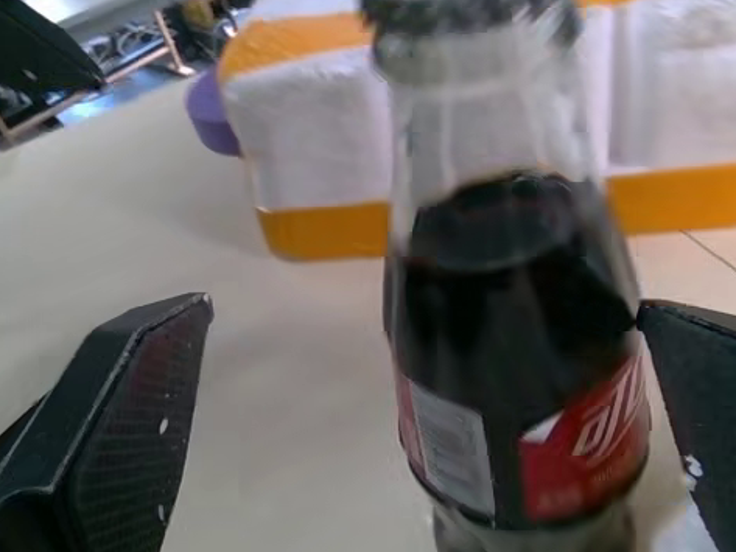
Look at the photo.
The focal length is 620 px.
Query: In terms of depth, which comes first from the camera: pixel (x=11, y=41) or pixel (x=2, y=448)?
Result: pixel (x=2, y=448)
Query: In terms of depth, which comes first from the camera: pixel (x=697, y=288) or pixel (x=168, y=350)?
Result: pixel (x=168, y=350)
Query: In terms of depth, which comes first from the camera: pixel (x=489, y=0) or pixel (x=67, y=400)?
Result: pixel (x=67, y=400)
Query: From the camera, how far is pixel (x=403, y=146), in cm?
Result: approximately 11 centimeters
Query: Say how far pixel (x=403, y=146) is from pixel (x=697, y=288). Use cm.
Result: approximately 18 centimeters
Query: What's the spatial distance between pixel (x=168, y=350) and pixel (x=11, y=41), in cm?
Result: approximately 14 centimeters
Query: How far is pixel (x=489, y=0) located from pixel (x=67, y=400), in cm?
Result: approximately 7 centimeters
